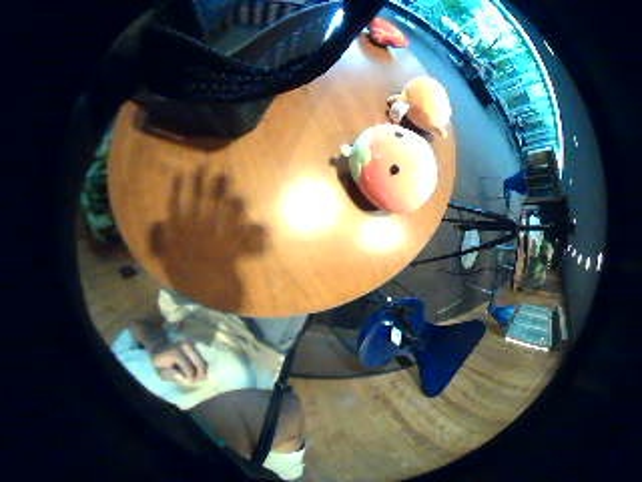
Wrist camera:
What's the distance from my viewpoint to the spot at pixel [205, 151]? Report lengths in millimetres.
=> 172 millimeters
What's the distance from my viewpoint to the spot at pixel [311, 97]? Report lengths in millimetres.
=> 218 millimeters
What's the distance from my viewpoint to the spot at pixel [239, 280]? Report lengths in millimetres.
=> 197 millimeters
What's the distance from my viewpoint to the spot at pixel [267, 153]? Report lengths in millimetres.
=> 201 millimeters
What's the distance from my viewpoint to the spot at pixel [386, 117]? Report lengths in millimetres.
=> 263 millimeters
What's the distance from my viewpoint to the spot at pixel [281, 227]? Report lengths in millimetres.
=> 212 millimeters
